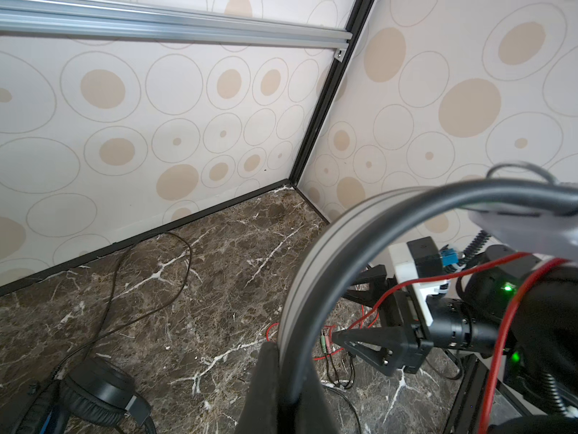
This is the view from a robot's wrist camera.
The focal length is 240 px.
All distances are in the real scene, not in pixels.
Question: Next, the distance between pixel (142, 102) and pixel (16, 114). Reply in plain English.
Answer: Close to 15.9 cm.

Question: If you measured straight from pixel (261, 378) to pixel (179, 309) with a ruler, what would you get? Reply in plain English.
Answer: Close to 51.3 cm.

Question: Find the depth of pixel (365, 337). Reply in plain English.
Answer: I'd estimate 27.4 cm.

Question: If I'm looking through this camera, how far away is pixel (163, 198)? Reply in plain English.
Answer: Around 59.2 cm.

